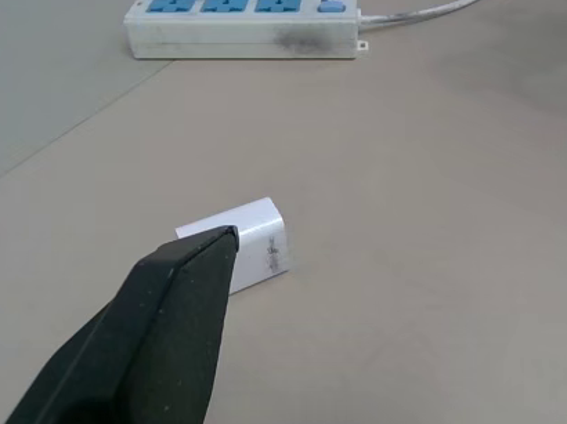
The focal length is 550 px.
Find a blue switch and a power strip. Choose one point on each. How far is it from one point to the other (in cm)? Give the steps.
Blue switch: pixel (328, 6), depth ~ 37.8 cm
Power strip: pixel (172, 24), depth ~ 37.2 cm
Difference across the image ~ 10.8 cm
Depth difference = 37.8 - 37.2 = 0.6 cm
Distance = sqrt(difference across the image**2 + depth difference**2) = sqrt(10.8**2 + 0.6**2) = 10.8 cm
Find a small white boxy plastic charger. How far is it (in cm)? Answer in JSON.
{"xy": [264, 257], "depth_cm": 23.7}
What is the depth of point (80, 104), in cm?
34.4
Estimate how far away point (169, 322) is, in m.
0.070
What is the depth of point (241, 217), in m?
0.230
